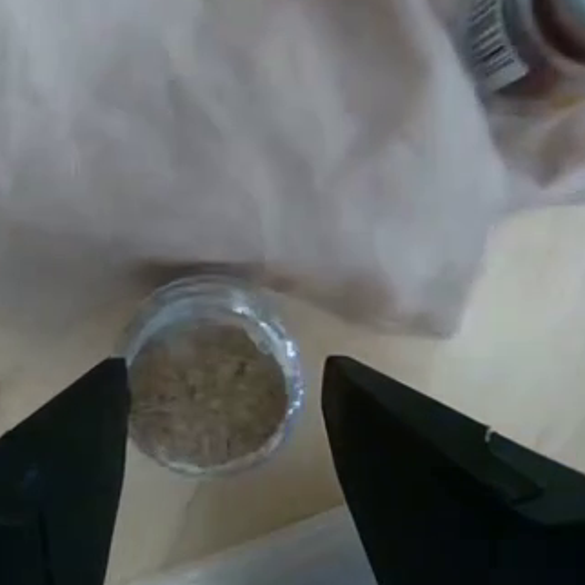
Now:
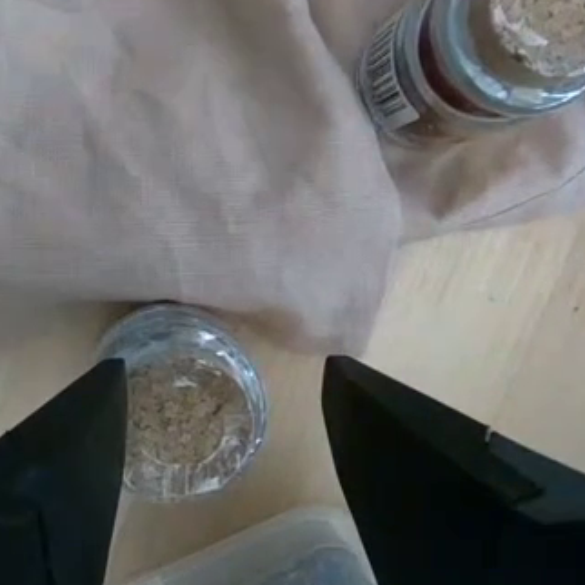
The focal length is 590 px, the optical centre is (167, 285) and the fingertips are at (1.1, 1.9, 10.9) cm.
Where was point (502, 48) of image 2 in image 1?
out of view
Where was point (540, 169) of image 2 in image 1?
out of view
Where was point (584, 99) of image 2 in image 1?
out of view
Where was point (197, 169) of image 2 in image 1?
[283, 124]
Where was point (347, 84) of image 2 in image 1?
[447, 38]
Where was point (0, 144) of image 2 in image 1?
[84, 93]
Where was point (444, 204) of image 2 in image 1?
[549, 171]
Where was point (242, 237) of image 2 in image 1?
[330, 197]
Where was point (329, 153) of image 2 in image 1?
[427, 108]
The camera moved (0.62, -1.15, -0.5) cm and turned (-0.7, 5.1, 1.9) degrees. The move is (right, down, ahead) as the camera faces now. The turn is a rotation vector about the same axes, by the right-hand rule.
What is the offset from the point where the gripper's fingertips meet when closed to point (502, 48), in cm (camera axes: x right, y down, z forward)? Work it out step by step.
Same point in image 1: out of view, so can't triangulate
Depth: about 11.4 cm
Right of the camera = (x - centre x) * depth / focal length = (502 - 167) * 11.4 / 590 = 6.5 cm
Down from the camera = (y - centre y) * depth / focal length = (48 - 285) * 11.4 / 590 = -4.6 cm
From the fingertips = (right, down, depth) - fingertips = (6.5, -4.6, 11.4) - (1.1, 1.9, 10.9) = (5.4, -6.5, 0.5) cm
Between the fingers? no
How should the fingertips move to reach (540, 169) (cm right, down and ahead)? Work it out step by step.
Same point in image 1: out of view, so can't triangulate
Depth: about 16.2 cm
Right of the camera = (x - centre x) * depth / focal length = (540 - 167) * 16.2 / 590 = 10.2 cm
Down from the camera = (y - centre y) * depth / focal length = (169 - 285) * 16.2 / 590 = -3.2 cm
From the fingertips = (right, down, depth) - fingertips = (10.2, -3.2, 16.2) - (1.1, 1.9, 10.9) = (9.1, -5.1, 5.3) cm
Between the fingers? no
